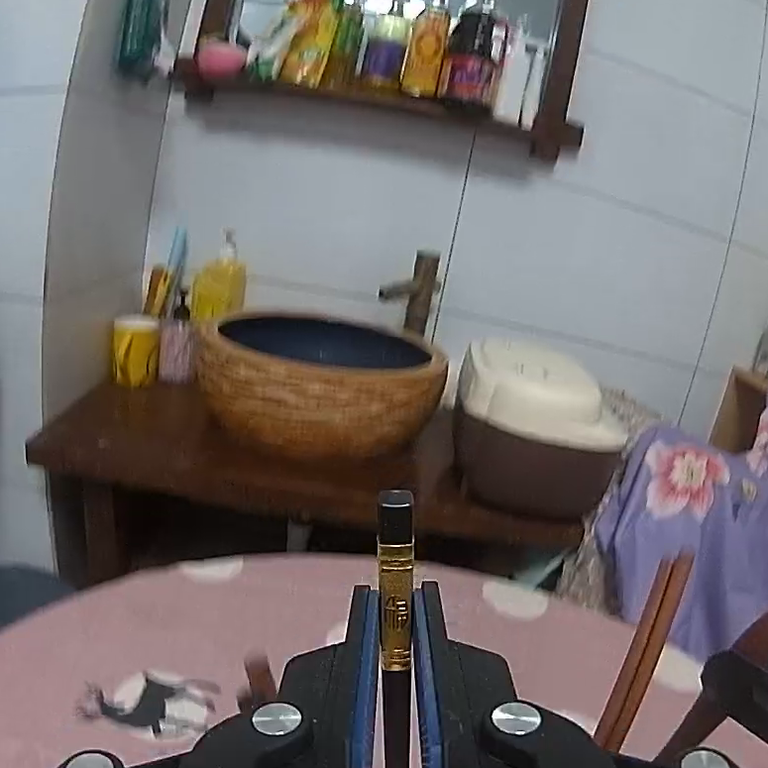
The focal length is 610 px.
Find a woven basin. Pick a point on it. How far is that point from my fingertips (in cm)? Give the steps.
Where the fingertips would meet: pixel (394, 605), depth ≈ 13.1 cm
Woven basin: pixel (292, 384), depth ≈ 76.3 cm
Ahead = object depth − fingertip depth = 76.3 − 13.1 = 63.2 cm
Right of the fingertips ≈ -13.1 cm
Down from the fingertips ≈ -11.5 cm
Straight-line distance = √(ahead² + right² + down²) = √(63.2² + (-13.1)² + (-11.5)²) = 65.6 cm
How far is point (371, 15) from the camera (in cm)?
89.0
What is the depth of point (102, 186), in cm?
81.8
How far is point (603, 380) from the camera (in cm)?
124.2
